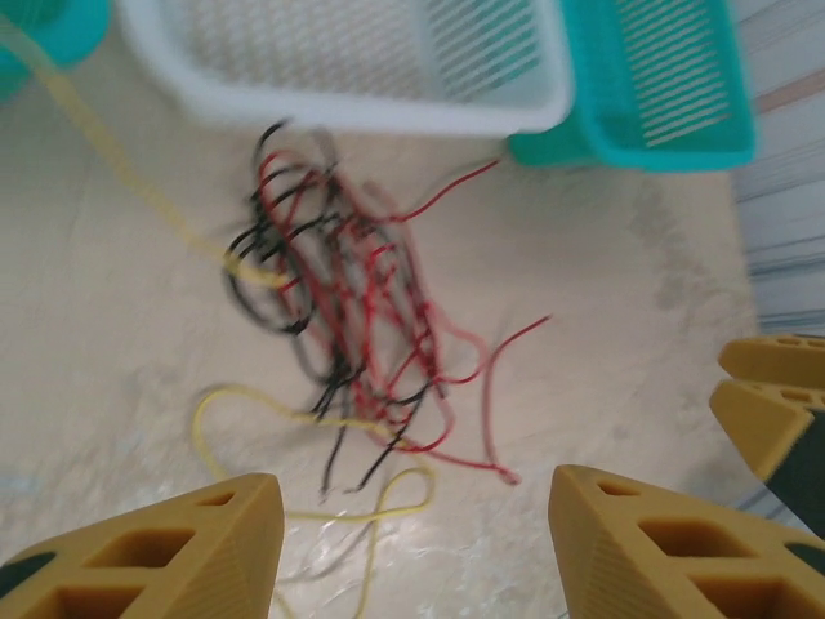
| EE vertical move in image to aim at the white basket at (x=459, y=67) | up |
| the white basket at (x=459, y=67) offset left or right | right by 3.6 cm |
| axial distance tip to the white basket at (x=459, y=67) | 35.4 cm |
